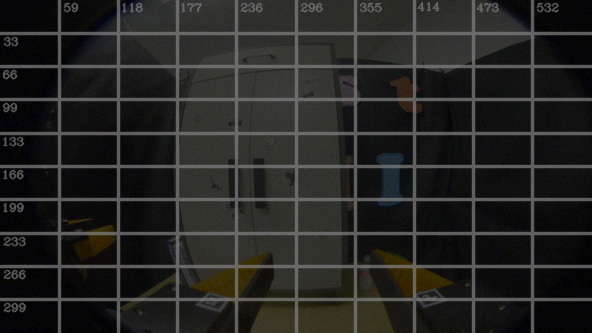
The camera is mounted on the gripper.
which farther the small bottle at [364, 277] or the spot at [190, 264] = The small bottle at [364, 277].
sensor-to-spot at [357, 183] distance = 99 centimetres.
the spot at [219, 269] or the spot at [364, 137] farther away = The spot at [364, 137].
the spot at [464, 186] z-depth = 68 centimetres.
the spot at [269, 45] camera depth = 58 centimetres.
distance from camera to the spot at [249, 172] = 56 centimetres.
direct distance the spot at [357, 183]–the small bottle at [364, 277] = 57 centimetres.
